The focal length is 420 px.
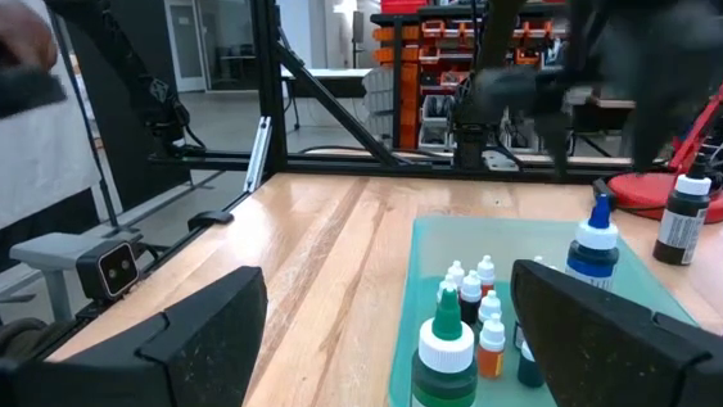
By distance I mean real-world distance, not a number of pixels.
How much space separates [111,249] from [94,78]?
2378 mm

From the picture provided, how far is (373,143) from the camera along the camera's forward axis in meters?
0.751

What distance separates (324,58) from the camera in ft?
14.121

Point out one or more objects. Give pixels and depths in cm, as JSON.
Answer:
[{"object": "dark white-capped bottle", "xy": [682, 218], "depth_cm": 43.9}]

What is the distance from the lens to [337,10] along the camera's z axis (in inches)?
164.23

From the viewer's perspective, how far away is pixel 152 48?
261.2 centimetres

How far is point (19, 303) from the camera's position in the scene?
1.909 meters

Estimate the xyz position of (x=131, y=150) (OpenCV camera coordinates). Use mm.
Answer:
(-1443, -330, 2559)

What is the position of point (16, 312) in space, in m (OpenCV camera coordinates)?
(-1.582, 0.500, 1.838)

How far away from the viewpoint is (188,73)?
4.357 m

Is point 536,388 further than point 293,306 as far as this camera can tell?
No

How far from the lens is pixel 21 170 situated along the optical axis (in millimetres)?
1916

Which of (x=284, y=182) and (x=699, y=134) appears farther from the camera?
(x=284, y=182)

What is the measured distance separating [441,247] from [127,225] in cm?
266.6

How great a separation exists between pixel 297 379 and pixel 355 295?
0.116 meters

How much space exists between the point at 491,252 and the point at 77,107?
8.089 feet

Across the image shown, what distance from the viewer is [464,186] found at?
704 millimetres

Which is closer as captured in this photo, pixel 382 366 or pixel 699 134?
pixel 382 366
